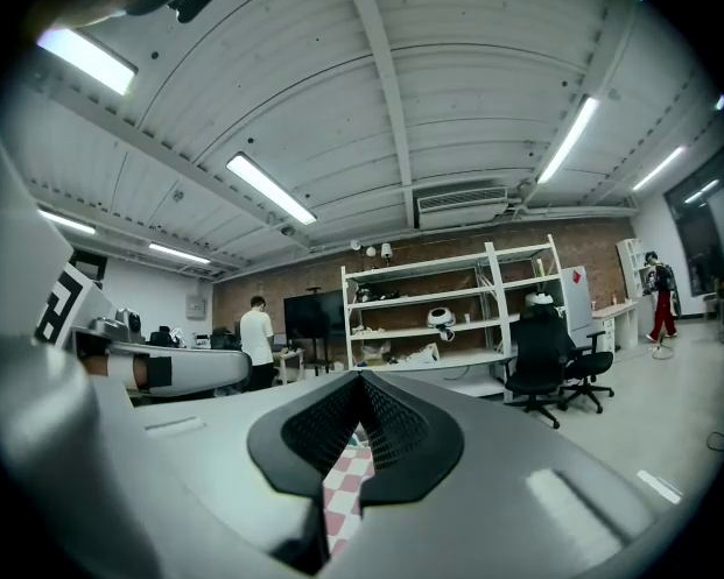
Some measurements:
The 3D distance between pixel 506,386 and pixel 471,226 comes to 2.3 m.
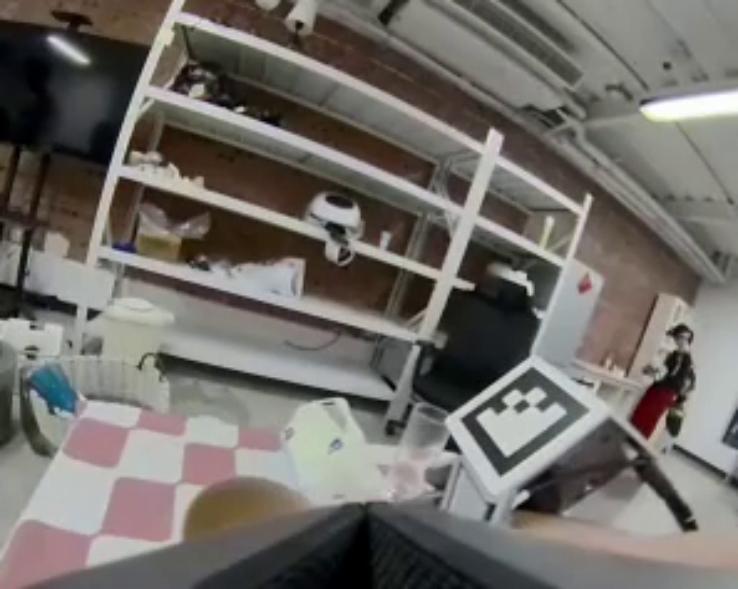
The 3D distance between pixel 314,162 and pixel 311,192 comes to 0.4 m.
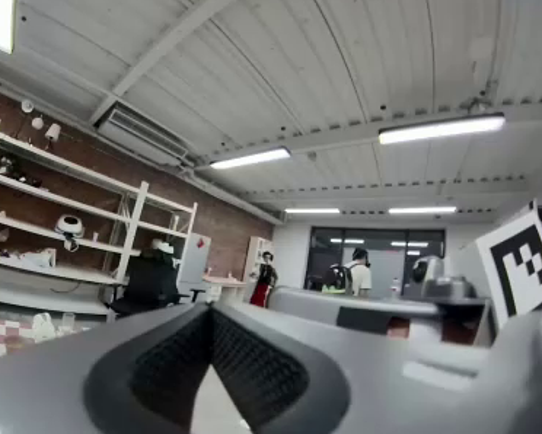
The 3D distance between pixel 41,159 and pixel 318,166 comes to 4.0 m.
